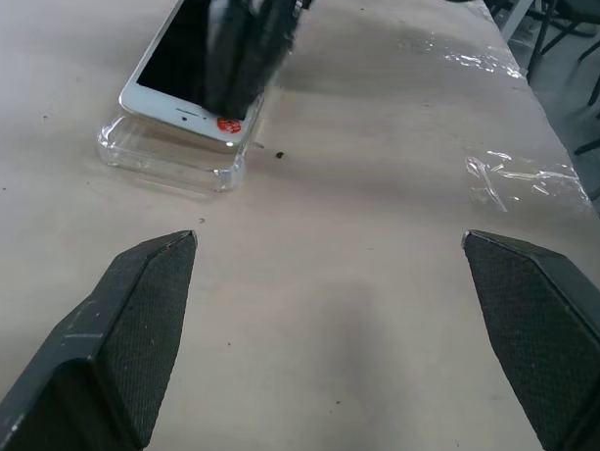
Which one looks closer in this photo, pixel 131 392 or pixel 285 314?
pixel 131 392

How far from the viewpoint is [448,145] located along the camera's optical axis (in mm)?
203

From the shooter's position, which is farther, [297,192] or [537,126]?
[537,126]

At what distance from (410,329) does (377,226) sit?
44mm

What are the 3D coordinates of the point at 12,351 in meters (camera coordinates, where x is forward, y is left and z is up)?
(0.101, 0.077, -0.034)

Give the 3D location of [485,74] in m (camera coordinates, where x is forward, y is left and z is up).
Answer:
(0.268, -0.129, 0.105)

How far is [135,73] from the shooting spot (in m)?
0.171

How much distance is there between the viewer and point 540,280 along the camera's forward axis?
71 mm

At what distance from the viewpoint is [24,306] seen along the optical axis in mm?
110

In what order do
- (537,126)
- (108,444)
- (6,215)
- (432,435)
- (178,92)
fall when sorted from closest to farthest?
1. (108,444)
2. (432,435)
3. (6,215)
4. (178,92)
5. (537,126)

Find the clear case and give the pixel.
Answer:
(169, 154)

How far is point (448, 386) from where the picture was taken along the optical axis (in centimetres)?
11.6

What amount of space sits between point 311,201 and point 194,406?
0.290ft

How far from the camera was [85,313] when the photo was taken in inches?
2.40

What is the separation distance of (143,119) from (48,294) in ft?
0.280

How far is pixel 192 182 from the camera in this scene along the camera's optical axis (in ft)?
0.508

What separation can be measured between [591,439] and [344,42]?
0.251 metres

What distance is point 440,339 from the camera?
12.7 cm
